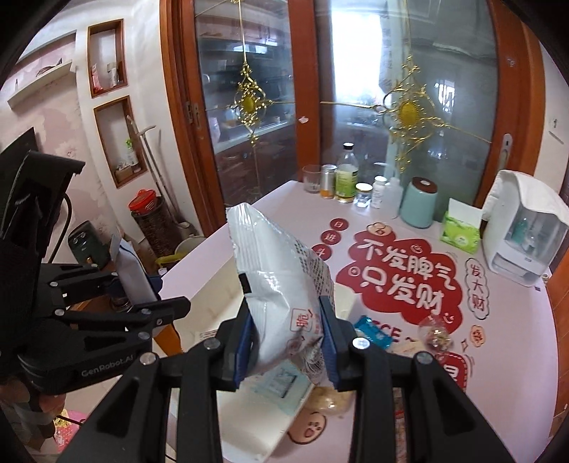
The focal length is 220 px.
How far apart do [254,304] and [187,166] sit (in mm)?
1304

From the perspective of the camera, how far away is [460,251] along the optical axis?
19.57 inches

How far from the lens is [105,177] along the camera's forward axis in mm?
1041

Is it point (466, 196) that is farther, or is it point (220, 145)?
point (220, 145)

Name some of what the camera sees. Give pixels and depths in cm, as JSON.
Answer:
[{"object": "white snack bag", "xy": [281, 271], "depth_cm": 10.4}]

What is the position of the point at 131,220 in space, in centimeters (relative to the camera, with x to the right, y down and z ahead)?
(-114.2, -18.6, 132.0)

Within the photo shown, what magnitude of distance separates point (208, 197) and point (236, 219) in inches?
51.72

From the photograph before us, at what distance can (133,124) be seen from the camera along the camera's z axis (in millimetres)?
912

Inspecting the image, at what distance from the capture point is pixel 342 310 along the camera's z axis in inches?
14.47

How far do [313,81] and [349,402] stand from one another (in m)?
0.844

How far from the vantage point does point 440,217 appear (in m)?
0.632

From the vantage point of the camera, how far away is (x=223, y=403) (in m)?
0.274

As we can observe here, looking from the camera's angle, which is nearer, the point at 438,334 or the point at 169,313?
the point at 169,313

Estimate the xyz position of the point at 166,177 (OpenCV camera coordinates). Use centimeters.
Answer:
(-85.1, -48.7, 134.1)

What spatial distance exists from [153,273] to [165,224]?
13.35 inches

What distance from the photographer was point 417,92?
43.6cm

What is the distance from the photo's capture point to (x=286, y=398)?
26.0 centimetres

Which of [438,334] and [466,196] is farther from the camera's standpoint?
[466,196]
